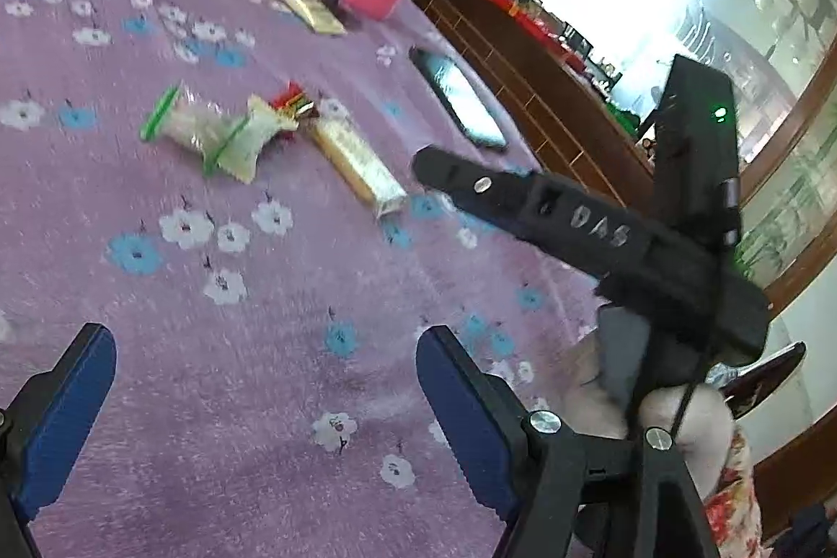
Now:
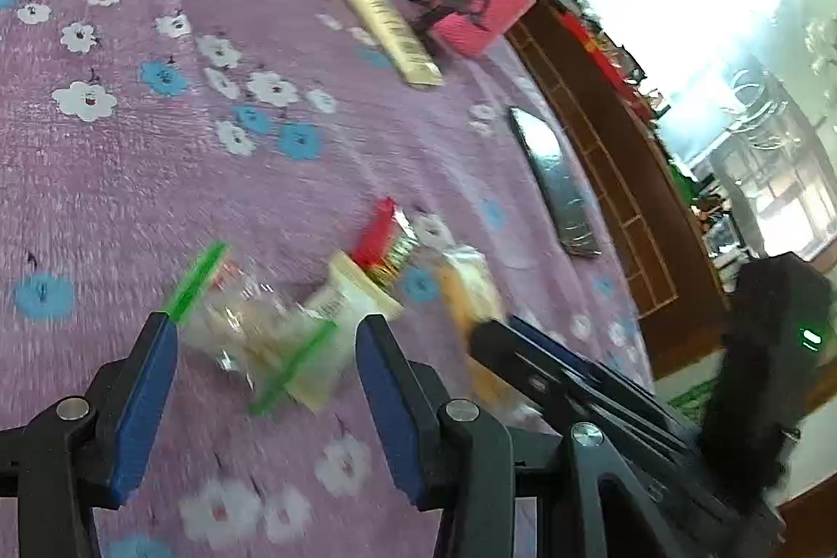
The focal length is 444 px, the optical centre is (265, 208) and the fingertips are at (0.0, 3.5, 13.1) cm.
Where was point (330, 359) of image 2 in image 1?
[251, 142]
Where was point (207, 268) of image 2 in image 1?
[171, 97]
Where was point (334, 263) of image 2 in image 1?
[251, 101]
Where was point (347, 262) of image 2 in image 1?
[261, 102]
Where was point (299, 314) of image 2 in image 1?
[230, 117]
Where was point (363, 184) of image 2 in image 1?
[276, 80]
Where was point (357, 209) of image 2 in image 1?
[271, 90]
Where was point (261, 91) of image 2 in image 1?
[201, 33]
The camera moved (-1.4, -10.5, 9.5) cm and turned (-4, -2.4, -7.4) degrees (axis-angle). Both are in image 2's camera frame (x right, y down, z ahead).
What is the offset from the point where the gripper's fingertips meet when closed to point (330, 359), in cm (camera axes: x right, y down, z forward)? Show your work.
In image 1: (251, 142)
Lens distortion: small
With the camera's turn undone = (251, 142) rotated by (4, 2.4, 7.4) degrees = (280, 110)
Parallax in y = 110 - 359 = -249 px
Pixels from centre = 110 - 208 = -98 px
Depth = (focal length * move down - pixels from centre * move ahead) / parallax = (444 * (-10.5) - (-98) * 9.5) / (-249) = (-4662 - (-931)) / (-249) = -3731 / (-249) = 15.0 cm
Right of the camera: about 2.3 cm
Down from the camera: about 5.4 cm
Offset = (right, down, depth) - fingertips = (2.3, 5.4, 15.0) - (0.0, 3.5, 13.1) = (2.3, 1.9, 1.9) cm
Between the fingers? no
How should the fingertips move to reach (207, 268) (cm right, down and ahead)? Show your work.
In image 1: (171, 97)
Lens distortion: small
With the camera's turn undone = (171, 97) rotated by (4, 2.4, 7.4) degrees = (206, 54)
Parallax in y = 54 - 268 = -214 px
Pixels from centre = 54 - 208 = -154 px
Depth = (focal length * move down - pixels from centre * move ahead) / parallax = (444 * (-10.5) - (-154) * 9.5) / (-214) = (-4662 - (-1463)) / (-214) = -3199 / (-214) = 14.9 cm
Right of the camera = (x - centre x) * depth / focal length = (207 - 265) * 14.9 / 444 = -1.9 cm
Down from the camera = (y - centre y) * depth / focal length = (268 - 208) * 14.9 / 444 = 2.0 cm
Offset = (right, down, depth) - fingertips = (-1.9, 2.0, 14.9) - (0.0, 3.5, 13.1) = (-1.9, -1.5, 1.8) cm
Between the fingers? no
